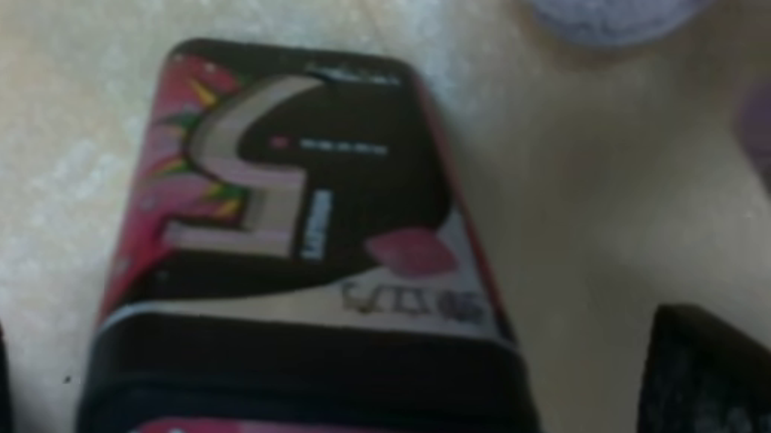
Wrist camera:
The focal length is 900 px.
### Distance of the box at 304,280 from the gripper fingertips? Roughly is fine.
roughly 0.03 meters

